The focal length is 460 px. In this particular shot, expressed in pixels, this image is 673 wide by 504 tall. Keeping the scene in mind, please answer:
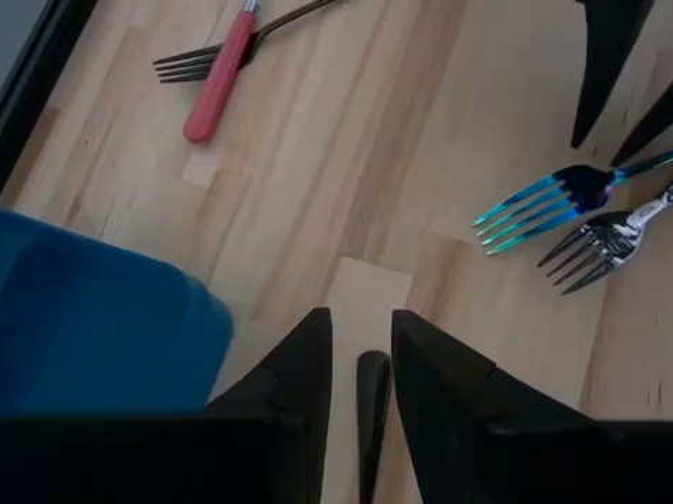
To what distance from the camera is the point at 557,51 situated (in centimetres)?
26.6

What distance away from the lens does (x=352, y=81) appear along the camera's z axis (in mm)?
286

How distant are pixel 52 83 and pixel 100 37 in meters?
0.05

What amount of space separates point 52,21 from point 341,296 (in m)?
0.30

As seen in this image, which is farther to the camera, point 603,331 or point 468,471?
point 603,331

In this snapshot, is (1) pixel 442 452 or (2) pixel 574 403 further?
(2) pixel 574 403

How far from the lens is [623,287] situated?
226 millimetres

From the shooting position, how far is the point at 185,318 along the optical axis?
19.3 centimetres

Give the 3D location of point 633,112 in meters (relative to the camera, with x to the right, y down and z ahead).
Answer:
(0.162, -0.076, 0.248)

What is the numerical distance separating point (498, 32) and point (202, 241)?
22.0 cm

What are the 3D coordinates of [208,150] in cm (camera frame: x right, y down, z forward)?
(-8.3, -6.6, 29.3)

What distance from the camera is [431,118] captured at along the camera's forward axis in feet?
0.88

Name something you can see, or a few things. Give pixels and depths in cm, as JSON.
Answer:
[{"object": "dark slim utensil", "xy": [373, 406], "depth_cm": 23.1}]

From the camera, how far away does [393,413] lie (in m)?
0.23

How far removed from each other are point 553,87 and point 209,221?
21.7 cm

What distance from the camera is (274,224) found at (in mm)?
270

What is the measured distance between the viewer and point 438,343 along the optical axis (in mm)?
87

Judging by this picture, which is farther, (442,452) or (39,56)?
(39,56)
